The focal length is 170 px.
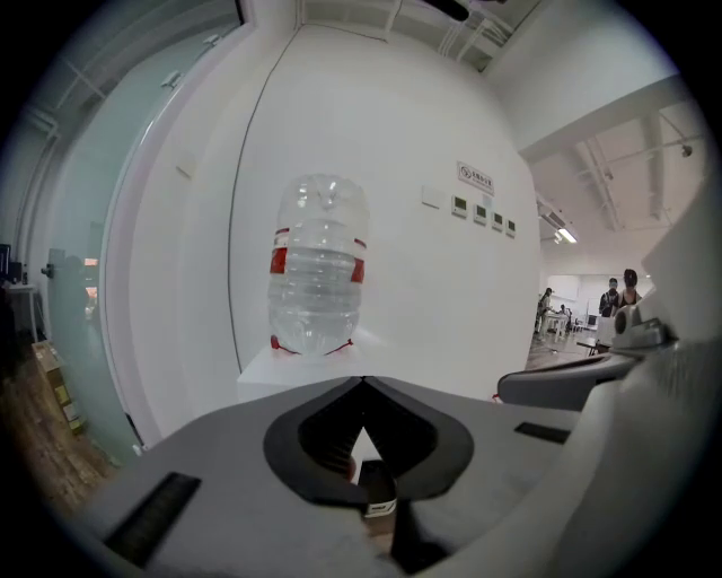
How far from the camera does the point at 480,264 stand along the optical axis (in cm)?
73.9

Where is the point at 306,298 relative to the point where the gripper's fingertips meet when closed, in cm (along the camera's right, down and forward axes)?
(-12.8, -3.3, 24.3)

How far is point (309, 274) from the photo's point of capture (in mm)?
351

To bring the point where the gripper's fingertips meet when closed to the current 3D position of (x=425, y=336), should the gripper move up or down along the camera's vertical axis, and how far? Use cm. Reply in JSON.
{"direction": "down", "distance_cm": 15.3}

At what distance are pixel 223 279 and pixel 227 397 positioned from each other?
48.9cm

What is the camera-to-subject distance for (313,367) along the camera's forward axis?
385 millimetres

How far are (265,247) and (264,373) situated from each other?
0.41 meters

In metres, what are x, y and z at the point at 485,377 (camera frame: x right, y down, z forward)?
(0.721, 0.518, 0.799)

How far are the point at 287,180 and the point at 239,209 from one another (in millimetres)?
206

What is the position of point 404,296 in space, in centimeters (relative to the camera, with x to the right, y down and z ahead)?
(16.8, 2.8, 66.5)

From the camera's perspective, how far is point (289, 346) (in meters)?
0.39

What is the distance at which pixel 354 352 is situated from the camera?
0.52 meters

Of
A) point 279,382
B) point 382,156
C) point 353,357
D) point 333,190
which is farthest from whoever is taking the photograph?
point 382,156

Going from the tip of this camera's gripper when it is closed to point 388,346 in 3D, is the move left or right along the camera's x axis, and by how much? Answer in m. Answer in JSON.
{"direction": "right", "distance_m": 0.098}

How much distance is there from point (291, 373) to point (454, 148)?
1189 millimetres

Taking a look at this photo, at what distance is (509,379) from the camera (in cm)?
10.8

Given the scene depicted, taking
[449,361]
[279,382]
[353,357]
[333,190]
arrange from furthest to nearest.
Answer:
[449,361] > [353,357] > [333,190] > [279,382]

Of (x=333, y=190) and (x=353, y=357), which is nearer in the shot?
(x=333, y=190)

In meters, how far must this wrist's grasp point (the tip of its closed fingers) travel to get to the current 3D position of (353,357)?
0.40

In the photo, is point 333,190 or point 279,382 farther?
point 333,190

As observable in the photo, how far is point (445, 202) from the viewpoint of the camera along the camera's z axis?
2.236 ft

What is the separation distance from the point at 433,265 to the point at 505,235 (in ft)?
1.84

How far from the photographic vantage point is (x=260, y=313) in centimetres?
54.4

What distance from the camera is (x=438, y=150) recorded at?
66.3 centimetres

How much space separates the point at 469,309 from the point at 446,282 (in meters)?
0.20

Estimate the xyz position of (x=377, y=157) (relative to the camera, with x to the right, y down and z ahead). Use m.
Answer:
(0.063, -0.555, 0.607)

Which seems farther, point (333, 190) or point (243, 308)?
point (243, 308)
